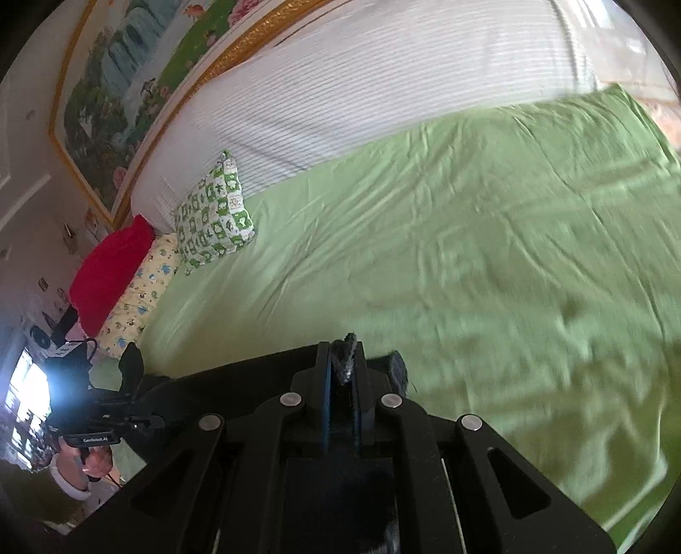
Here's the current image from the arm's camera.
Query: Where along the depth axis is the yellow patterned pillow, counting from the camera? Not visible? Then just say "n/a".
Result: 0.676 meters
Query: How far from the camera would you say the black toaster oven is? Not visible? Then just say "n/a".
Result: n/a
